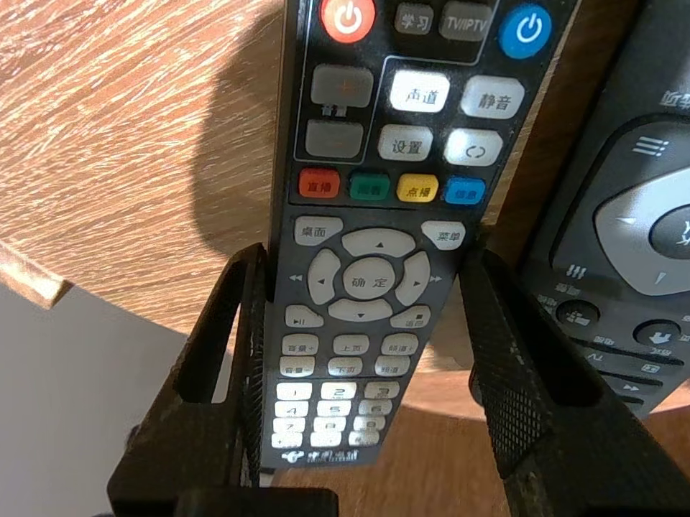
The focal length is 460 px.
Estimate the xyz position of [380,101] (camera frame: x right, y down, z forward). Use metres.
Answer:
(0.006, -0.027, 0.082)

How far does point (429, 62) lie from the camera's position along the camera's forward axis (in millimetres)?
78

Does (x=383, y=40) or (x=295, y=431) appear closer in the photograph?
(x=383, y=40)

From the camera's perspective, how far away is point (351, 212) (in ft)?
0.315

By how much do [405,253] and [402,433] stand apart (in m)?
0.281

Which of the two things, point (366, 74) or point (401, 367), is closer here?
point (366, 74)

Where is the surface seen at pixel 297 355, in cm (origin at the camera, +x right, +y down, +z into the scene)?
(-1.3, 2.6, 12.2)

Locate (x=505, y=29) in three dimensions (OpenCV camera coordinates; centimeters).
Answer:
(2.6, -3.8, 7.8)

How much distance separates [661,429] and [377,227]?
29.0cm

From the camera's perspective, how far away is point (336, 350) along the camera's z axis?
0.122 m

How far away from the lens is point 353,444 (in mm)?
150

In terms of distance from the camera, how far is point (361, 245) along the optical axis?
0.333 ft

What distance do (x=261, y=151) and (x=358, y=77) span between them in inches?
2.55

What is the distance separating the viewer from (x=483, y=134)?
0.287ft

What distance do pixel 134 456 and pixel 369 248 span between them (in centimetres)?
6.1

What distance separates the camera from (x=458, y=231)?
0.102 m

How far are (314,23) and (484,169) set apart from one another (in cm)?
4.2

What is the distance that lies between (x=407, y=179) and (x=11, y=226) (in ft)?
0.603

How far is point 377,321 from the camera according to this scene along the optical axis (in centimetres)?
11.8

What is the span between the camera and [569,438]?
0.064 metres
